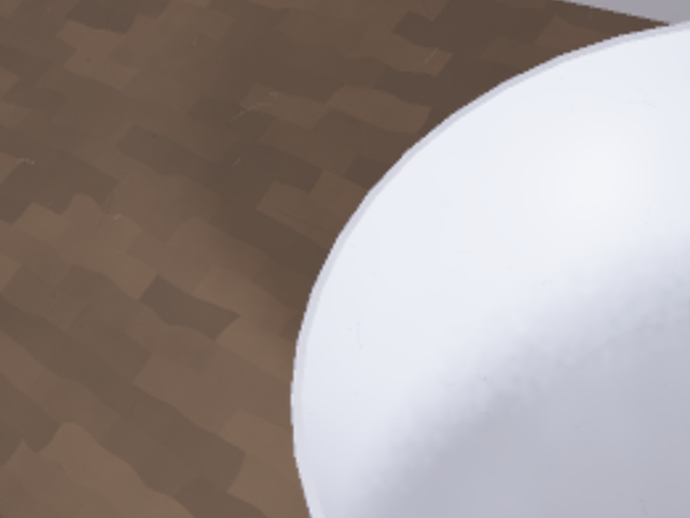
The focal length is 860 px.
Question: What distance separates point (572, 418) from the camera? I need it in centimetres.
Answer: 26cm

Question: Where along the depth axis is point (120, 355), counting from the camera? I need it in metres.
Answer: 0.34m

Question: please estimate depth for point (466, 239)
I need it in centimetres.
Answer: 27cm

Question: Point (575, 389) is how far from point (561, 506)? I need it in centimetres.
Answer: 4cm

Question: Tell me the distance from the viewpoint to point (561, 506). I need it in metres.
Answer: 0.25m

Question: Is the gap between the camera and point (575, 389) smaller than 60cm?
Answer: yes

